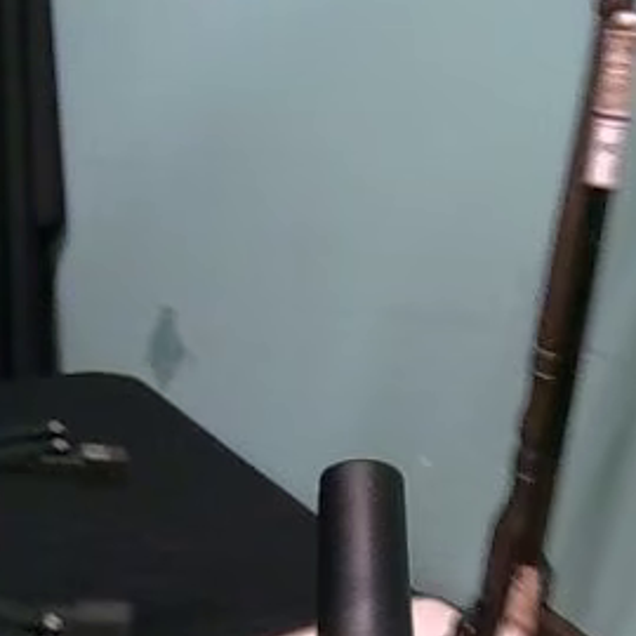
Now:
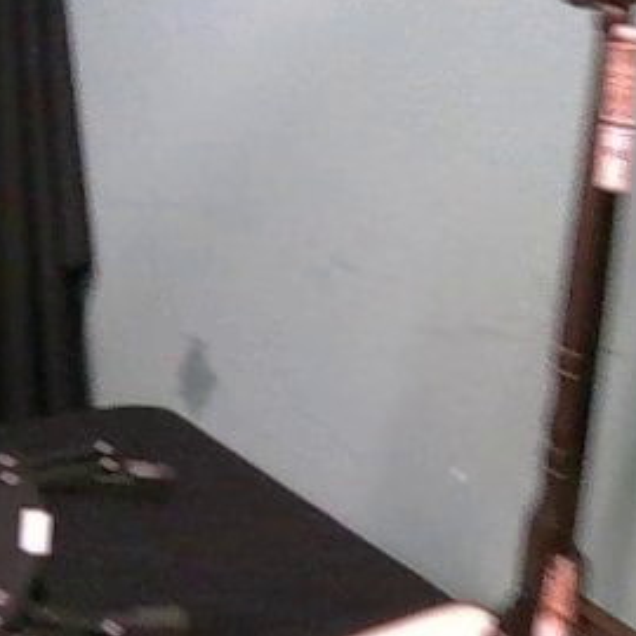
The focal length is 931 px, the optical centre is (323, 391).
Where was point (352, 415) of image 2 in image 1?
[321, 396]
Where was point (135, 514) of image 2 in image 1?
[94, 487]
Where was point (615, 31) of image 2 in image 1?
[616, 17]
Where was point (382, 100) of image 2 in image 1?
[368, 72]
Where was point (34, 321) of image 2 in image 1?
[1, 280]
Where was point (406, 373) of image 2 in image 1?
[379, 357]
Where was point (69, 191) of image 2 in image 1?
[43, 147]
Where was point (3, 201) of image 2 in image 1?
out of view
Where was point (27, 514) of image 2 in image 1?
out of view
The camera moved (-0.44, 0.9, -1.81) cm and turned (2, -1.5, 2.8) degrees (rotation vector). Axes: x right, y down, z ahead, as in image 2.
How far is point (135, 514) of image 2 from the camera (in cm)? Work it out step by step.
Match in image 1: (94, 487)
Lens distortion: small
Without the rotation = (94, 487) rotated by (-2, 1.5, -2.8) degrees = (124, 530)
Disparity in y = 530 - 514 = 16 px
Pixels from centre = 530 - 391 = 139 px
Depth = (focal length · move down - pixels from centre · move ahead) / disparity = (931 · 0.9 - 139 · (-1.81)) / 16 = (837.9 - (-251.59)) / 16 = 1089.49 / 16 = 68.1 cm
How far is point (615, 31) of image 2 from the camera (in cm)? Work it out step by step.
Match in image 1: (616, 17)
Lens distortion: small
Without the rotation = (616, 17) rotated by (-2, 1.5, -2.8) degrees = (621, 37)
Disparity in x = 621 - 615 = 6 px, too small to triangulate
Estimated depth ≈ 29.9 cm
